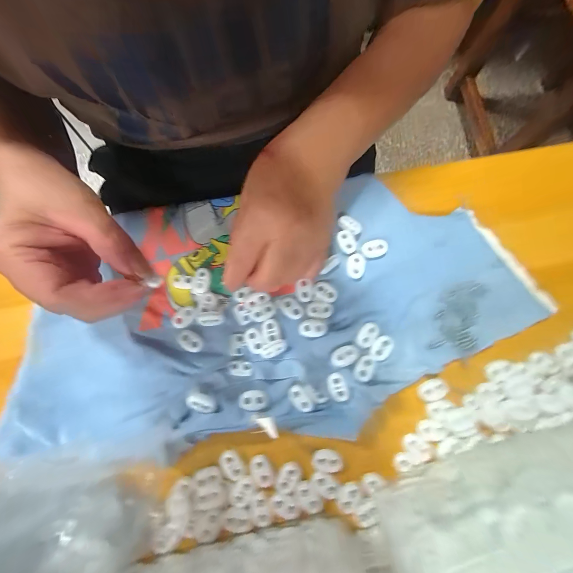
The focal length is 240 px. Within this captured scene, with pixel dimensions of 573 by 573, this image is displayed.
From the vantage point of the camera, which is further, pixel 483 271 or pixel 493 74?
pixel 493 74

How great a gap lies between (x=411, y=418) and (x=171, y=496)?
195 millimetres

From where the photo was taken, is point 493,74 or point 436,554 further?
point 493,74

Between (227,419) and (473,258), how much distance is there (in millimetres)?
249

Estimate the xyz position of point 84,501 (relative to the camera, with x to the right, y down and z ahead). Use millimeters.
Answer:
(-139, 148, 166)

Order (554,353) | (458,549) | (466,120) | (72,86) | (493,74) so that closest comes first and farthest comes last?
(458,549) → (72,86) → (554,353) → (466,120) → (493,74)

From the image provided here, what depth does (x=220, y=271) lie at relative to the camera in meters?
0.222

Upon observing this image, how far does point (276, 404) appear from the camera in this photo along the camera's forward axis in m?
0.196

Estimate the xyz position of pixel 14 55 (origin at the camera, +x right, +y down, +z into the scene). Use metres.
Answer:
(-0.178, -0.151, 0.158)

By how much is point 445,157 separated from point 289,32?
38.49 inches

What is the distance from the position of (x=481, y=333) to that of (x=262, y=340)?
185 millimetres

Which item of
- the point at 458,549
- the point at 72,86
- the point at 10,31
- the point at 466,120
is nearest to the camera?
the point at 458,549

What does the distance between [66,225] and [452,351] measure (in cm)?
29.5

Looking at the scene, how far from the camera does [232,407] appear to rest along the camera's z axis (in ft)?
0.639

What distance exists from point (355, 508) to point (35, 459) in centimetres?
24.1

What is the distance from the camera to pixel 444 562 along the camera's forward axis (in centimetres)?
12.1

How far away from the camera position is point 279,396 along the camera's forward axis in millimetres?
198

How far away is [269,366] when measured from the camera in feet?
0.665

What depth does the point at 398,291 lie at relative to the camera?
0.213m

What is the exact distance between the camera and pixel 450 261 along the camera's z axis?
0.214m

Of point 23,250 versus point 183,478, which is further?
point 183,478

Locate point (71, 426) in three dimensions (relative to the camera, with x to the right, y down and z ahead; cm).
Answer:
(-17.1, 11.1, 19.1)

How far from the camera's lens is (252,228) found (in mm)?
159
